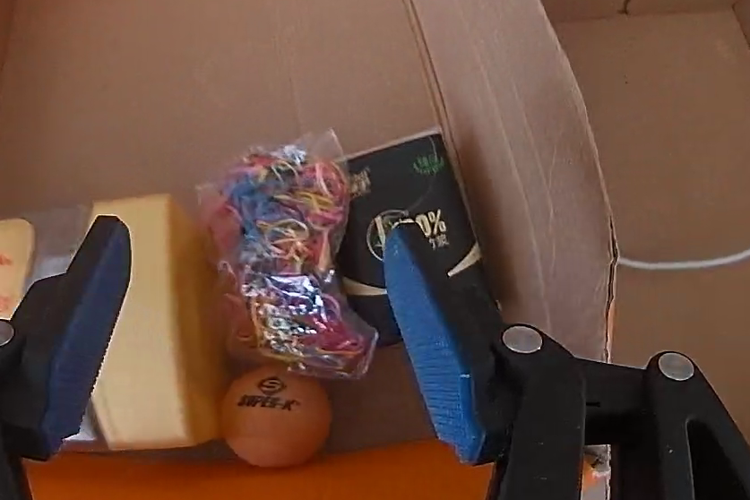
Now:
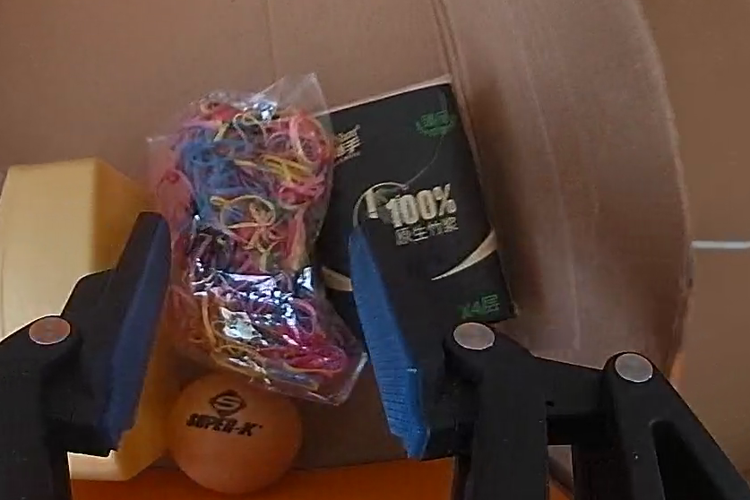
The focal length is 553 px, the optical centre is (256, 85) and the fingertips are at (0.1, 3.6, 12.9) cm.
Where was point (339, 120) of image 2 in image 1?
[353, 164]
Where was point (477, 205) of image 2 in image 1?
[463, 225]
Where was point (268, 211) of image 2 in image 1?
[302, 231]
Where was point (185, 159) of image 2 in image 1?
[235, 197]
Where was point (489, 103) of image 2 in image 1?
[471, 148]
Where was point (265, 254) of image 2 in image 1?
[300, 262]
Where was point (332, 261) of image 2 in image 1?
[355, 272]
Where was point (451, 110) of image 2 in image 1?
[440, 154]
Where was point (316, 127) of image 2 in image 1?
[336, 170]
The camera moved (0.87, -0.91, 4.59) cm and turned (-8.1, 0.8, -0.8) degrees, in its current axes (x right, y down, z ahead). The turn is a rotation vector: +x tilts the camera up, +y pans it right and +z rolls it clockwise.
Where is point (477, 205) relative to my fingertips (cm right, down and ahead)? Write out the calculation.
Same point in image 1: (463, 225)
Lens distortion: large, but it has little effect on this depth
Without the rotation = (463, 225) rotated by (8.1, -0.8, 0.8) degrees = (448, 146)
Disparity in y = 146 - 205 = -59 px
Pixels from centre = 146 - 85 = 61 px
Depth = (focal length · move down - pixels from centre · move ahead) / disparity = (553 · (-0.91) - 61 · 4.59) / (-59) = (-503.23 - 279.99) / (-59) = -783.22 / (-59) = 13.3 cm
Right of the camera ≈ 5.7 cm
Down from the camera ≈ 3.1 cm
From the fingertips = (right, down, depth) - fingertips = (5.7, 3.1, 13.3) - (0.1, 3.6, 12.9) = (5.6, -0.5, 0.4) cm
If I closed now, would that point be between the fingertips? no
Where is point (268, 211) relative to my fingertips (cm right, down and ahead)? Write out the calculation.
Same point in image 1: (302, 231)
Lens distortion: small
Without the rotation = (302, 231) rotated by (8.1, -0.8, 0.8) degrees = (292, 150)
Disparity in y = 150 - 211 = -61 px
Pixels from centre = 150 - 85 = 65 px
Depth = (focal length · move down - pixels from centre · move ahead) / disparity = (553 · (-0.91) - 65 · 4.59) / (-61) = (-503.23 - 298.35) / (-61) = -801.58 / (-61) = 13.1 cm
Right of the camera = (x - centre x) · depth / focal length = (268 - 256) · 13.1 / 553 = 0.3 cm
Down from the camera = (y - centre y) · depth / focal length = (211 - 85) · 13.1 / 553 = 3.0 cm
From the fingertips = (right, down, depth) - fingertips = (0.3, 3.0, 13.1) - (0.1, 3.6, 12.9) = (0.2, -0.6, 0.2) cm
If I closed now, would that point be between the fingertips? yes
